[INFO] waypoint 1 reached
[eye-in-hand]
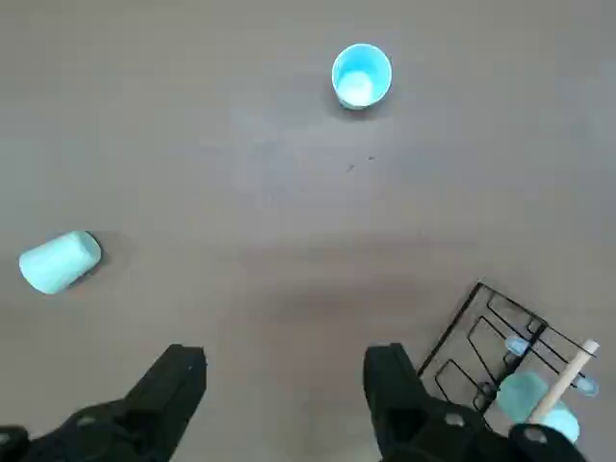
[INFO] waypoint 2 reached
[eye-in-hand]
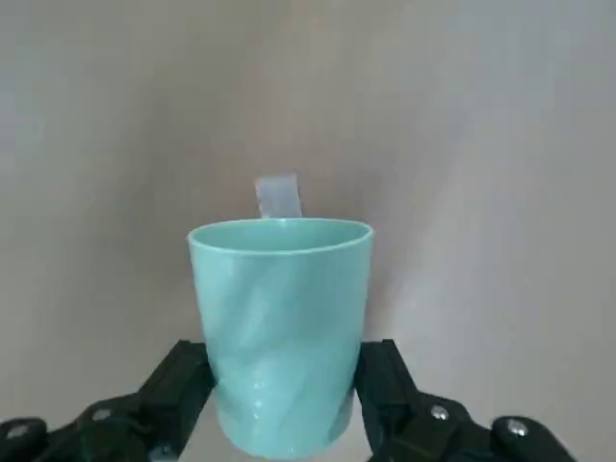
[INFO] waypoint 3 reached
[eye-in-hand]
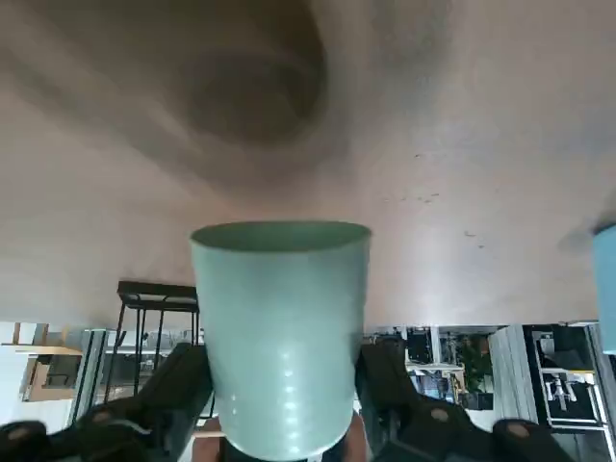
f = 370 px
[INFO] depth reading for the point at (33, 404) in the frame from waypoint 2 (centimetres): 28.0
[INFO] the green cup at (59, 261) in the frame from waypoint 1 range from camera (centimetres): 53.4
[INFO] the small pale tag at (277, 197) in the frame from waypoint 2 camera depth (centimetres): 27.1
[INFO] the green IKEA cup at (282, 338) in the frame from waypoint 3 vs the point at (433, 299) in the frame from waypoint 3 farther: point at (433, 299) in the frame from waypoint 3
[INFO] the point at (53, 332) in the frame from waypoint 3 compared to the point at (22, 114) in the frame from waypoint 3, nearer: point at (22, 114) in the frame from waypoint 3
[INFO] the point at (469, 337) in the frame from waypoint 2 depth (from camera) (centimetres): 25.5
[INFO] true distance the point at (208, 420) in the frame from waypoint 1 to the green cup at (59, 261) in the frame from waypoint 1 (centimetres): 34.8
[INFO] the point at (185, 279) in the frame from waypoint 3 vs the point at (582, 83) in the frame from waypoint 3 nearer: point at (582, 83) in the frame from waypoint 3
